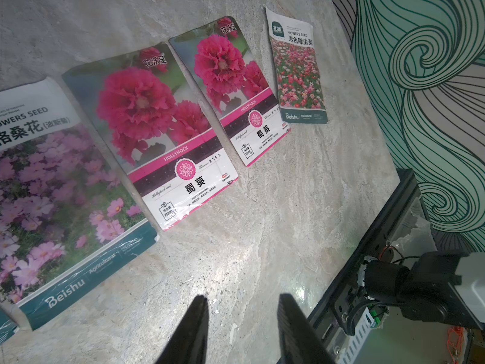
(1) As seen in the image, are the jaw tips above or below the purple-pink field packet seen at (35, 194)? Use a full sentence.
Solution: The jaw tips appear below the purple-pink field packet seen at (35, 194) in the image.
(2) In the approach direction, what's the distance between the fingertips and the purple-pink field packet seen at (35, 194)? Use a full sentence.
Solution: In the pointing direction, the distance still to close between the jaws and the purple-pink field packet seen at (35, 194) is 0.091 m.
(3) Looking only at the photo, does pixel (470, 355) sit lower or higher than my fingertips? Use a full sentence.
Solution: In the photo, pixel (470, 355) appears lower than the fingertips.
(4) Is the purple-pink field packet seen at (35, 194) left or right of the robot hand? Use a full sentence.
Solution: Horizontally, the purple-pink field packet seen at (35, 194) is offset from the gripper to the left.
